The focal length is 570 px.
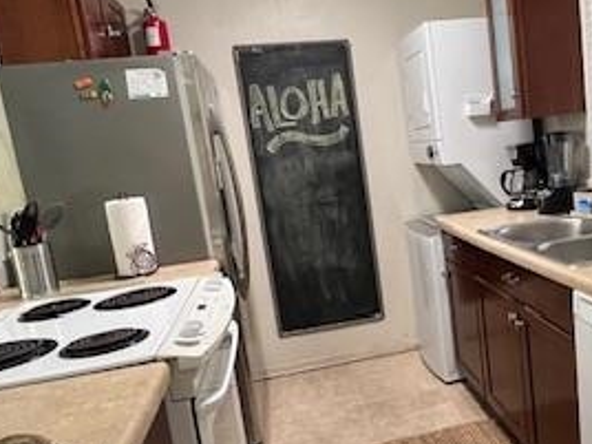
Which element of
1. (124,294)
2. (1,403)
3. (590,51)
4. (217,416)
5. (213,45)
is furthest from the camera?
(213,45)

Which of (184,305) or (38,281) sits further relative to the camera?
(38,281)

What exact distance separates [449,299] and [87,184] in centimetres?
169

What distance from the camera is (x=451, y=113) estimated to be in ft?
8.96

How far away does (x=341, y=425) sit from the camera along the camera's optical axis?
2.76m

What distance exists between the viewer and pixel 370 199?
3.39 metres

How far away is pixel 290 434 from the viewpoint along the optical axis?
9.12ft

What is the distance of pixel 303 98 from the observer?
3310 millimetres

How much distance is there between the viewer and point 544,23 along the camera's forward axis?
7.63 ft

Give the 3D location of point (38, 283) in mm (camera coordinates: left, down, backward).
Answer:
(841, 217, -2237)

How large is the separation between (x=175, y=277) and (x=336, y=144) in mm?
1482

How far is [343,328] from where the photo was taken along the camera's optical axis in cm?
350

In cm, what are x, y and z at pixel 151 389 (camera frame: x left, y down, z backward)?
(25, 31, -114)

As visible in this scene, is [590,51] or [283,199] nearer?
[590,51]

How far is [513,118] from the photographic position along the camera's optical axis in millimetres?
2478

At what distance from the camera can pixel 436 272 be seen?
113 inches

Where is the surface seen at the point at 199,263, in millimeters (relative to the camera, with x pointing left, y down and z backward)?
(328, 163, -2323)

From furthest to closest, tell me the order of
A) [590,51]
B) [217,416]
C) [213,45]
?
[213,45] → [590,51] → [217,416]

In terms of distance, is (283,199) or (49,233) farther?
(283,199)

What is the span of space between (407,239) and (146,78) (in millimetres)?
1731

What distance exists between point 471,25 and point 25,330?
7.30 ft

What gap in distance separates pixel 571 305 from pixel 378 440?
134 cm

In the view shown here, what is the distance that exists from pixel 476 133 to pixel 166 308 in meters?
1.76
